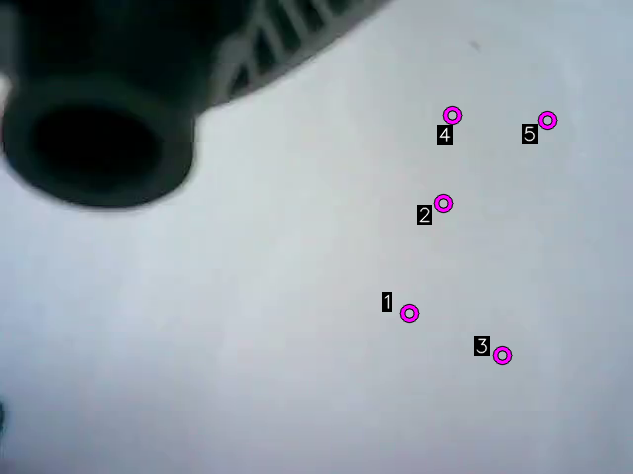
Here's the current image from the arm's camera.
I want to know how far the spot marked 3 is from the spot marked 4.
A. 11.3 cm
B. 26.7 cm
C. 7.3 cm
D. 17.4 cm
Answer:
A
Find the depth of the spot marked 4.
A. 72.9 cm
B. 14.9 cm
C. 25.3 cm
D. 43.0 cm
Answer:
B
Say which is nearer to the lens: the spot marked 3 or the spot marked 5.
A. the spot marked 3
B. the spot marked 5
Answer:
B
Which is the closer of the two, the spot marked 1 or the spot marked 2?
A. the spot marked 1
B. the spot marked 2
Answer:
B
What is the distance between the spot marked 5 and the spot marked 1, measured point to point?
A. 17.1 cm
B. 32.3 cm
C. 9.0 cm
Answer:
C
